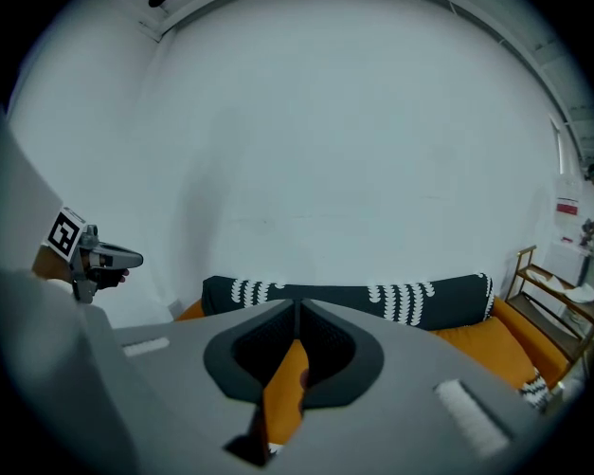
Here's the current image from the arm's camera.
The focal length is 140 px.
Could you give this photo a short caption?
Gripper facing an orange sofa

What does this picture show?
A wide-angle view past a gripper shows an orange sofa with a dark, white-patterned throw or cushion along it, a big pale wall behind, a wooden rack on the right, and another gripper with a black-and-white square marker on the left.

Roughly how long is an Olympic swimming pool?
An Olympic swimming pool is 50 metres long.

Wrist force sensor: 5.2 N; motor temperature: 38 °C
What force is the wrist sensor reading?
The wrist force sensor reads 5.2 N.

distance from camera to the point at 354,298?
20.5 inches

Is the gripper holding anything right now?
No, it doesn't appear to be holding anything.

